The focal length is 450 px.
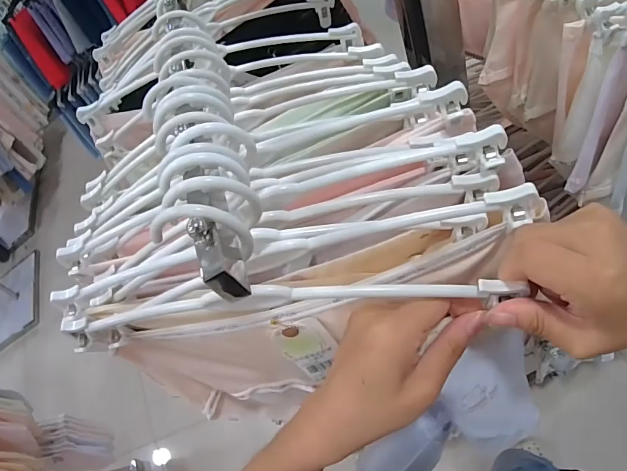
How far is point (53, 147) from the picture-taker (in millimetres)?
2424

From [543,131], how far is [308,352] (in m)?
0.34

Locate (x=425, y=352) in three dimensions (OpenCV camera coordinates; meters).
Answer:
(0.055, 0.058, 0.213)

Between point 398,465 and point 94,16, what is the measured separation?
1.26 m

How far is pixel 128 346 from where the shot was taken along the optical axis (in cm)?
28.2

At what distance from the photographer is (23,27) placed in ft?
3.14

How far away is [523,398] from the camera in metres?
0.27

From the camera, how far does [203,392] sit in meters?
0.35

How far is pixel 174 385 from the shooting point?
0.34 metres

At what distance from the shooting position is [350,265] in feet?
0.90

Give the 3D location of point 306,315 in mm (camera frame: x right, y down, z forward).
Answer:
(-5, 46, 259)

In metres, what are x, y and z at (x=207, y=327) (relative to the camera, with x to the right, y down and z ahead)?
(-0.066, 0.056, 0.270)

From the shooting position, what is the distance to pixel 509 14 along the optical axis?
1.177 feet

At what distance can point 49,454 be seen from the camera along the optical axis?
1.03 metres
